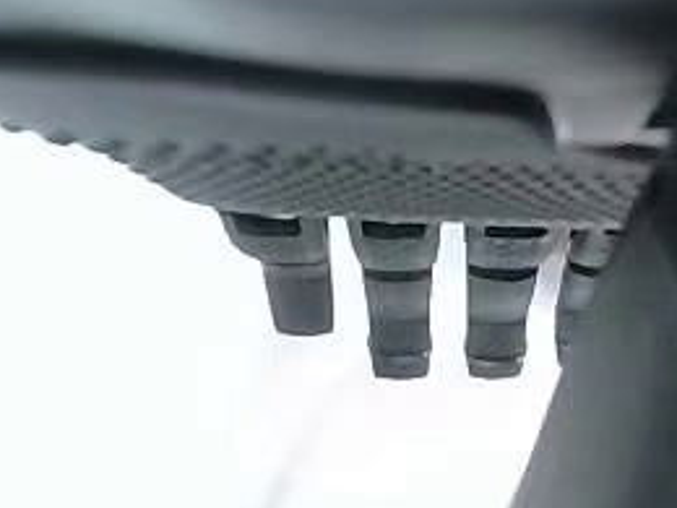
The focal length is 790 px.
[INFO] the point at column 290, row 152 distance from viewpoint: 2.9 in
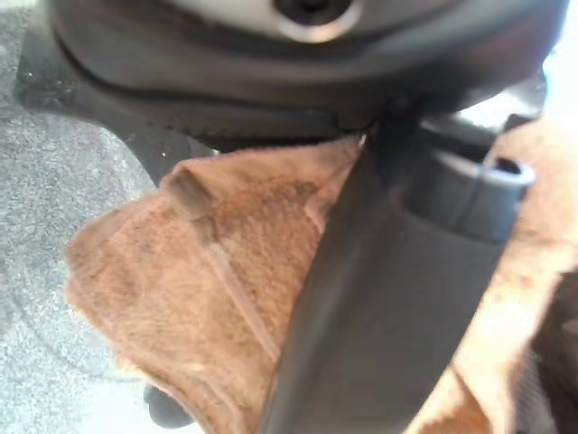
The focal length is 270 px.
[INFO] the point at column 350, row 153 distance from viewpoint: 2.7 in
